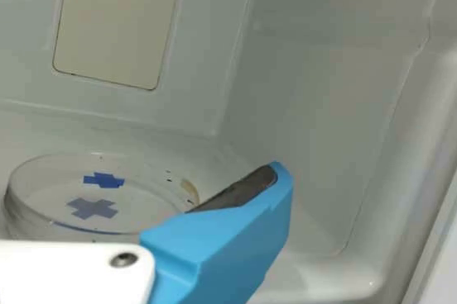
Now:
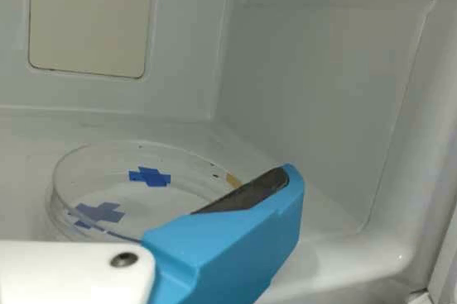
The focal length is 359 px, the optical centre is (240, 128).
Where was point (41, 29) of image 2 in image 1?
[68, 37]
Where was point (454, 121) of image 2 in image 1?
[429, 160]
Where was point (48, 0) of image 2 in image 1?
[77, 11]
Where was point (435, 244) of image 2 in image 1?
[405, 275]
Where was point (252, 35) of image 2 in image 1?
[261, 60]
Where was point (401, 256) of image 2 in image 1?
[371, 283]
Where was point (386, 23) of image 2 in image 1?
[378, 63]
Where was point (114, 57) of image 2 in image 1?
[131, 68]
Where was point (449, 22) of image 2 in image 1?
[431, 69]
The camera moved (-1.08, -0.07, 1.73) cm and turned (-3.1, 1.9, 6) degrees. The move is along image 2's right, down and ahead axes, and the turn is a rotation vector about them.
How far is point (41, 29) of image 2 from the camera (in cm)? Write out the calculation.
In image 1: (68, 37)
Lens distortion: small
With the camera's turn undone = (68, 37) rotated by (3.1, -1.9, -6) degrees = (41, 34)
Parallax in y = 34 - 29 = 5 px, too small to triangulate
Estimated depth ≈ 32.7 cm
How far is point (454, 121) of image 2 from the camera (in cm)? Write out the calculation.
In image 1: (429, 160)
Lens distortion: small
With the camera's turn undone = (429, 160) rotated by (3.1, -1.9, -6) degrees = (415, 121)
Parallax in x = 415 - 454 = -39 px
Pixels from centre = 415 - 240 = 175 px
Depth = (focal length · move right - pixels from centre · move ahead) / parallax = (359 · (-1.08) - 175 · 1.73) / (-39) = (-387.72 - 302.75) / (-39) = -690.47 / (-39) = 17.7 cm
